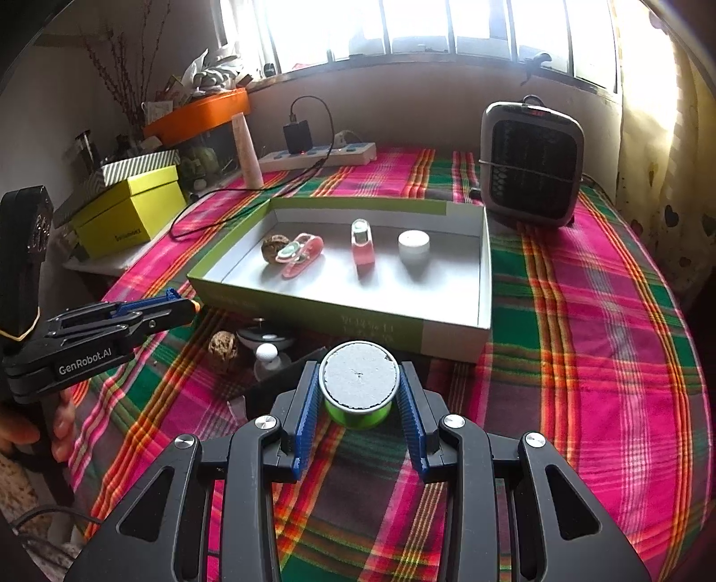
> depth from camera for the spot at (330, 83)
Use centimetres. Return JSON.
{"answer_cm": 48.8}
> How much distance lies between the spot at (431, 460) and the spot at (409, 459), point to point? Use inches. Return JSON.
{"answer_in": 2.9}
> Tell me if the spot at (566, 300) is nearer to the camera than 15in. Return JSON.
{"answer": true}
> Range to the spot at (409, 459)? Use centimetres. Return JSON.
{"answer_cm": 12.7}
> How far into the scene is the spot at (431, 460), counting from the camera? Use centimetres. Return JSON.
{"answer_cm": 6.5}
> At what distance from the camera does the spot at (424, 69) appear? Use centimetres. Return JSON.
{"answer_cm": 41.4}
